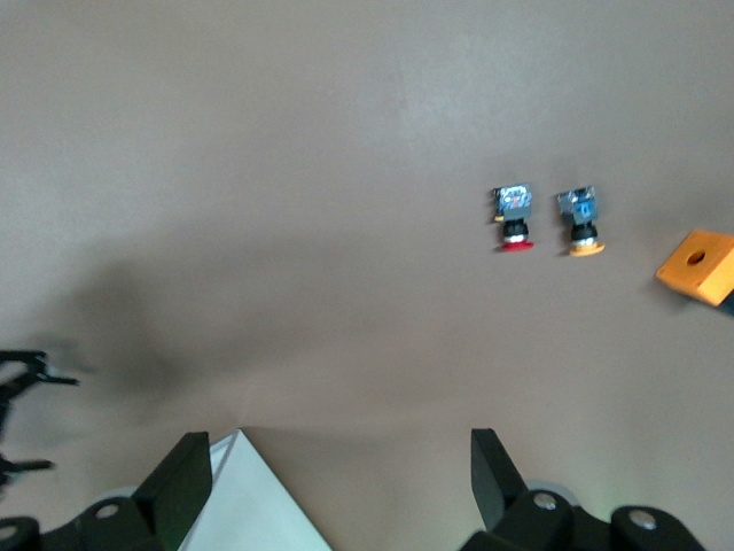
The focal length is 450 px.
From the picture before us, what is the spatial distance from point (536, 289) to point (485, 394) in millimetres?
157

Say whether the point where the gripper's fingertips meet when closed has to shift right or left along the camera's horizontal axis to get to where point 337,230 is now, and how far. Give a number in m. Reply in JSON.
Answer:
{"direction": "left", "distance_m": 0.028}

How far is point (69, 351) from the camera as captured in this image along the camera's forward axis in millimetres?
573

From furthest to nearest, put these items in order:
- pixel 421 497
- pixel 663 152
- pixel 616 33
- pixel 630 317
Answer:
pixel 421 497
pixel 630 317
pixel 663 152
pixel 616 33

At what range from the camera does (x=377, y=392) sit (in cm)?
59.6

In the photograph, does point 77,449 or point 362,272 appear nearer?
point 362,272

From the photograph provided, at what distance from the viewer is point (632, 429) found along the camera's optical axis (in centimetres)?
61.9

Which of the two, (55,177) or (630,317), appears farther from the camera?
(630,317)

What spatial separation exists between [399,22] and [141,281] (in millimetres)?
436

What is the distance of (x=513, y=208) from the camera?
1.690 ft

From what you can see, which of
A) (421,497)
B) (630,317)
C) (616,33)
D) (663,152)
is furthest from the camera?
(421,497)

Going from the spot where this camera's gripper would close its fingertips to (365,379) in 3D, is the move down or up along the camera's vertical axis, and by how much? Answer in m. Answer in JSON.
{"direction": "down", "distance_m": 0.076}

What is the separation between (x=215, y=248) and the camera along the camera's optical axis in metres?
0.55

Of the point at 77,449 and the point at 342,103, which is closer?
the point at 342,103

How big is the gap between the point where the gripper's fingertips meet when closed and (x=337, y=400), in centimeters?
44.8

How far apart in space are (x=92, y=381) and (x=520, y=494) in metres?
0.63

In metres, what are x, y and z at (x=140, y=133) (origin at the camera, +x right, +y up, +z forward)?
(-0.267, 0.167, 0.513)

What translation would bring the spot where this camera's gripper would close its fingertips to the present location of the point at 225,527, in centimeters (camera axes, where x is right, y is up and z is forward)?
(-14.0, -20.2, 29.6)

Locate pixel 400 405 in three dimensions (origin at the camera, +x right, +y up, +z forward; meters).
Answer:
(0.042, -0.174, 0.602)

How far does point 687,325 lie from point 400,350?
38.2cm

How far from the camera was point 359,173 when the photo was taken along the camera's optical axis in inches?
20.83

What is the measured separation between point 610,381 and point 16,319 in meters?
0.79

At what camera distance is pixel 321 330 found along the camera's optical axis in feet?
1.88

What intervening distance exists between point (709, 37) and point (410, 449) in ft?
2.03

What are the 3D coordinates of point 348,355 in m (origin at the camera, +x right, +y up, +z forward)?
(-0.028, -0.102, 0.583)

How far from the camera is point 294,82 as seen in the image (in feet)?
1.65

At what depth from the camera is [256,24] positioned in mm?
488
